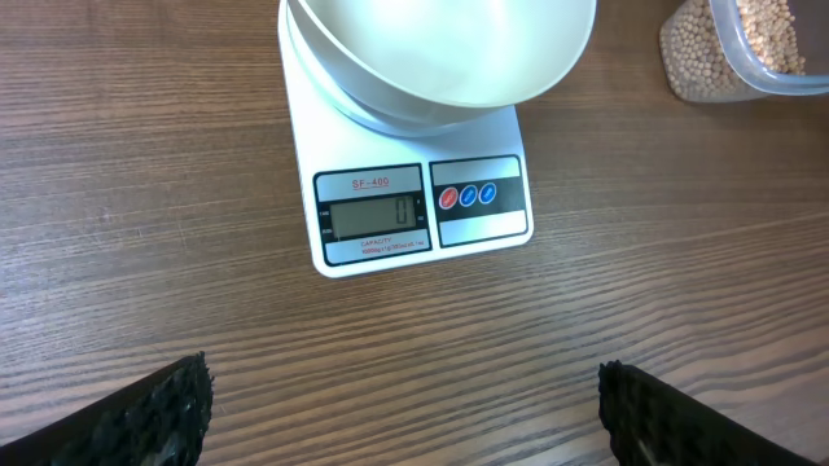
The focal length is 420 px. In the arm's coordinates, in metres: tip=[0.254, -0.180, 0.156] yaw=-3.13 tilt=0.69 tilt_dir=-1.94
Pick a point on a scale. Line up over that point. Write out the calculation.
Scale: pixel (387, 227)
Where the gripper would land: (330, 336)
Gap right in the image ≈ 0.030 m
Gap up in the image ≈ 0.066 m
Image right, in the arm's axes = (cos(yaw), sin(yaw)) = (cos(-3.13), sin(-3.13)) = (-1.000, -0.012)
Image up, in the arm's axes = (-sin(yaw), cos(yaw)) = (0.012, -1.000)
Move = gap right · image right + gap up · image up = 0.030 · (-1.000, -0.012) + 0.066 · (0.012, -1.000) = (-0.029, -0.066) m
Target = tip + move = (0.254, -0.180) + (-0.029, -0.066) = (0.225, -0.246) m
Length of the move = √((-0.029)² + (-0.066)²) = 0.072 m
Lined up already (within 0.02 m)? 0.072 ≥ 0.02, so no
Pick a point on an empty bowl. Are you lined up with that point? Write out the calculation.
Empty bowl: pixel (441, 58)
Where the gripper would land: (330, 336)
Gap right in the image ≈ 0.056 m
Gap up in the image ≈ 0.170 m
Image right, in the arm's axes = (cos(yaw), sin(yaw)) = (cos(-3.13), sin(-3.13)) = (-1.000, -0.012)
Image up, in the arm's axes = (-sin(yaw), cos(yaw)) = (0.012, -1.000)
Move = gap right · image right + gap up · image up = 0.056 · (-1.000, -0.012) + 0.170 · (0.012, -1.000) = (-0.054, -0.171) m
Target = tip + move = (0.254, -0.180) + (-0.054, -0.171) = (0.200, -0.351) m
Length of the move = √((-0.054)² + (-0.171)²) = 0.179 m
Lined up (within 0.02 m)? 0.179 ≥ 0.02, so no
